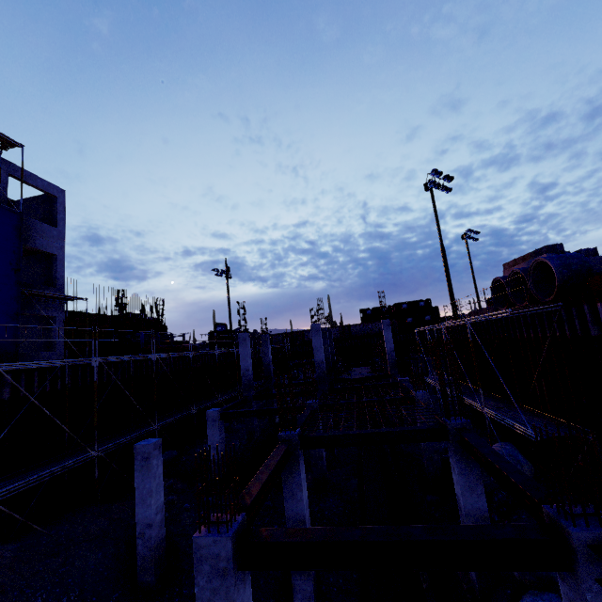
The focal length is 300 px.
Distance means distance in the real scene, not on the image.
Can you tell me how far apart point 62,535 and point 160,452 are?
15.7ft

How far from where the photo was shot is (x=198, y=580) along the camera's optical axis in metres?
4.35

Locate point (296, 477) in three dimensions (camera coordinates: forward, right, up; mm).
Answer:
(9055, -127, -5305)

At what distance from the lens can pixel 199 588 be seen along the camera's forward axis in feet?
14.2

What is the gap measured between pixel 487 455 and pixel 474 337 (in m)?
12.5

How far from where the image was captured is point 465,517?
8172mm

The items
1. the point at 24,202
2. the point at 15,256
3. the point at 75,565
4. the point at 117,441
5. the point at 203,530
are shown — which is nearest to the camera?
the point at 203,530

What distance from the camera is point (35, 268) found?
20.1m

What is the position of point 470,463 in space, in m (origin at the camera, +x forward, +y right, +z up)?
(8.30, 4.68, -4.47)

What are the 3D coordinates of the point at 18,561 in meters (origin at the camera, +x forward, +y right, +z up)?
(9.53, -8.95, -8.24)

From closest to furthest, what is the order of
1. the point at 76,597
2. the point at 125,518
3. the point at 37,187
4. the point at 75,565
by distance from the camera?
1. the point at 76,597
2. the point at 75,565
3. the point at 125,518
4. the point at 37,187

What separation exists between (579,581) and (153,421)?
19.3 m

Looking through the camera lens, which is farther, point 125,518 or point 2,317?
point 2,317

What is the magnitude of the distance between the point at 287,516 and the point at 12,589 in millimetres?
8144

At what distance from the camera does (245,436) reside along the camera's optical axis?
2283cm

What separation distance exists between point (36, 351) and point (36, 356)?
254cm

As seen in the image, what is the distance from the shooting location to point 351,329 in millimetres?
50719

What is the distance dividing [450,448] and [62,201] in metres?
25.9

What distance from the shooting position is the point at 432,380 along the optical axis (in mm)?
22594

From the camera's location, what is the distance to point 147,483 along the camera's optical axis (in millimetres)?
9852

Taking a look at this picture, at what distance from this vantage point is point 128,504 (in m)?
12.8

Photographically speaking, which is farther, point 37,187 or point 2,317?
point 37,187

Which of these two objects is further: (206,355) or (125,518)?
(206,355)
